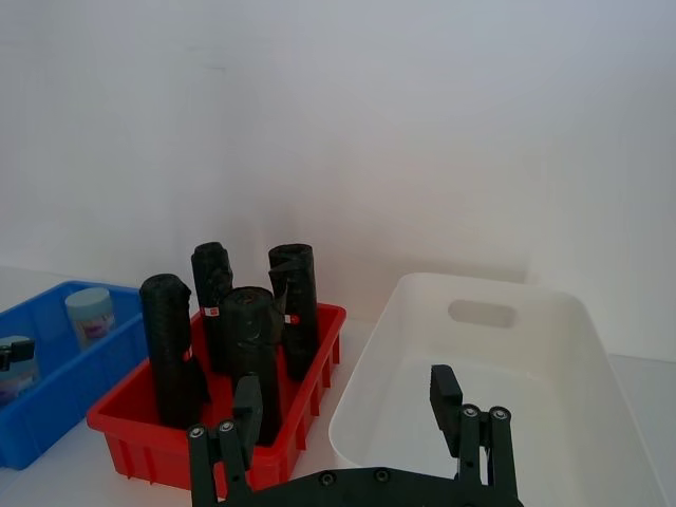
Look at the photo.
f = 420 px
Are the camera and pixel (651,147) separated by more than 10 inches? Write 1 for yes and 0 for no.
1

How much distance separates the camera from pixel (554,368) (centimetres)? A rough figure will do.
46 centimetres

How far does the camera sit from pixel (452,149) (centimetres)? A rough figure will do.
50 centimetres

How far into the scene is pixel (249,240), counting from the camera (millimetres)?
632 millimetres

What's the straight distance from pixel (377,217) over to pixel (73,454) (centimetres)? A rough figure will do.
43 centimetres

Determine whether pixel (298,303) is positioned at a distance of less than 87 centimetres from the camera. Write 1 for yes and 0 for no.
1

